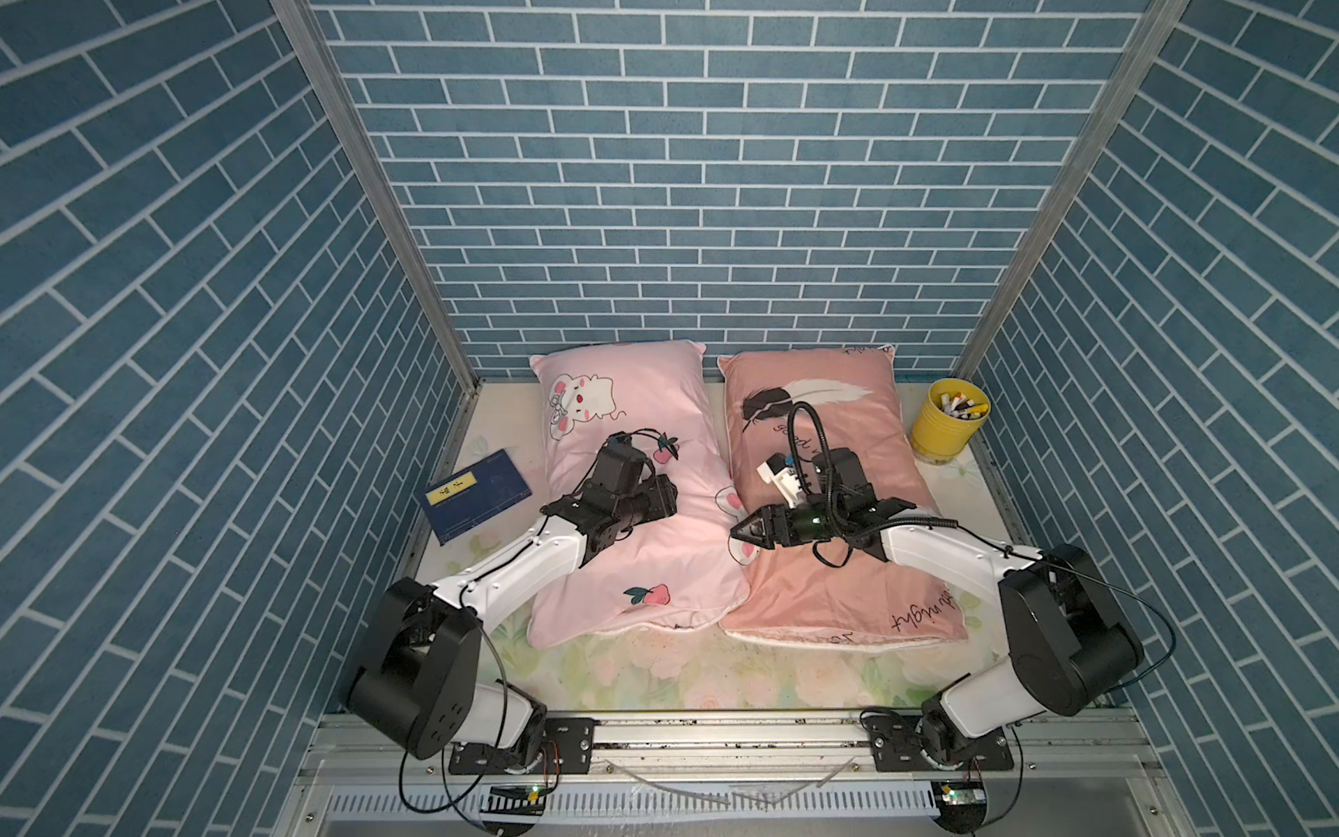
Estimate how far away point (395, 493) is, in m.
0.97
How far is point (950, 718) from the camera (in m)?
0.64
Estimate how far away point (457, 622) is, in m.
0.43
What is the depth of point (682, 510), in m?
0.86
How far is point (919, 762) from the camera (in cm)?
73.9
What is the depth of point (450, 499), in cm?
101.5
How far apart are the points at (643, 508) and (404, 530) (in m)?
0.55
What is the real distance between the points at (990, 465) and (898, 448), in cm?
28.3
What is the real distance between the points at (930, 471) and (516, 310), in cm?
94.9
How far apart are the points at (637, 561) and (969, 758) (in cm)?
53.8
